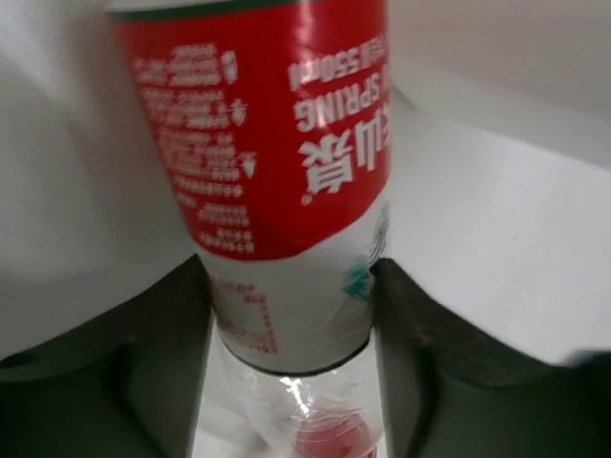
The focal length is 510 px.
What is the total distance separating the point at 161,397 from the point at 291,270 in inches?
1.52

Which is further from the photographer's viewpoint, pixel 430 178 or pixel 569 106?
pixel 430 178

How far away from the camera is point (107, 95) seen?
5.15 inches

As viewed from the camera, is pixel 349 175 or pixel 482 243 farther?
pixel 482 243

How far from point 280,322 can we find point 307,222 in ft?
0.099

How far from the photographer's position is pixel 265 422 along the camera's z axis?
161mm

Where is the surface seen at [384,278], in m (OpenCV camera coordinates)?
(0.019, 0.012, 0.123)

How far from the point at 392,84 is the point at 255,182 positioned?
12.3 cm

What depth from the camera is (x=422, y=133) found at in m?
0.235

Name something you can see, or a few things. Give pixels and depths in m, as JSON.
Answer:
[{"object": "red-labelled bottle", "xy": [281, 153], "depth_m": 0.100}]

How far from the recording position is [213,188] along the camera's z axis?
106 mm

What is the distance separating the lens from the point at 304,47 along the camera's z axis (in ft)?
0.297

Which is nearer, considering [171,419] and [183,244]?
[171,419]

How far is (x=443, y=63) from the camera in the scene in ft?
0.508

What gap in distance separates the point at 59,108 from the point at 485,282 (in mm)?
287

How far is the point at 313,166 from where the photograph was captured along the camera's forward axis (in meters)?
0.104

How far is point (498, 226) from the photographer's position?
32.8 cm

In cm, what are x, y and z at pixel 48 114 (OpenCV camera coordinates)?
(-6.2, -2.8, 12.2)
